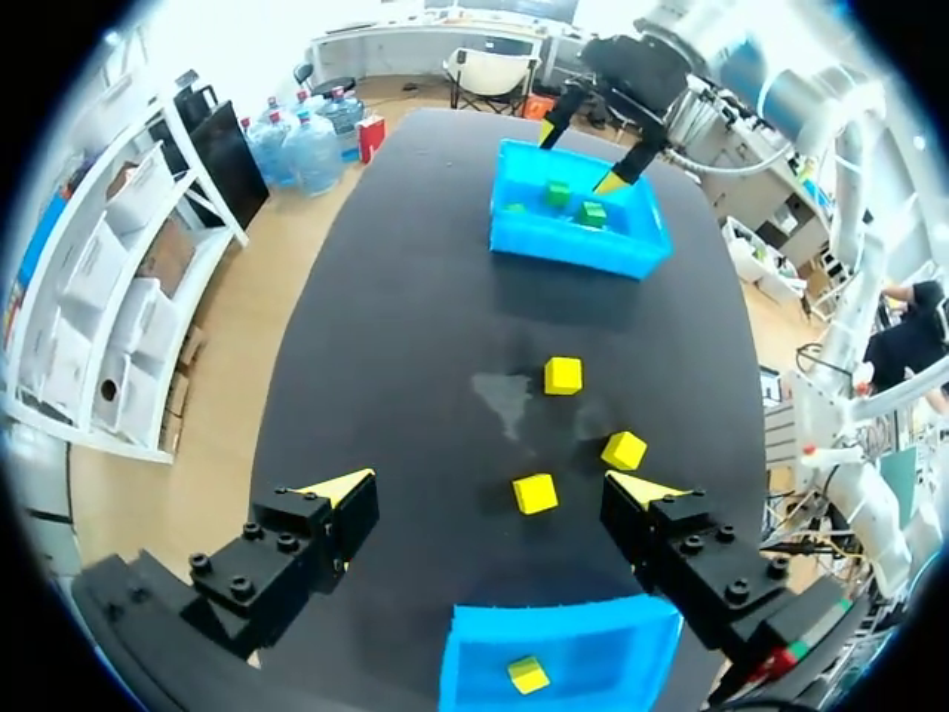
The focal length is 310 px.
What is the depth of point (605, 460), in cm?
30.2
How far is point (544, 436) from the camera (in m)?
0.305
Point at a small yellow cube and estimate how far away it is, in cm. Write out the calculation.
Location: (561, 371)
Edge pixels: (544, 375), (582, 375)
Apparent size = 582 - 544 = 38 px
Actual size ≈ 3.7 cm
Depth = focal length · actual size / apparent size = 310 · 3.7 / 38 = 30.2 cm
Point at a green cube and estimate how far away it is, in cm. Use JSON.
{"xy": [590, 215], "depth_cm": 37.5}
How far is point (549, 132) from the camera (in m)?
0.278
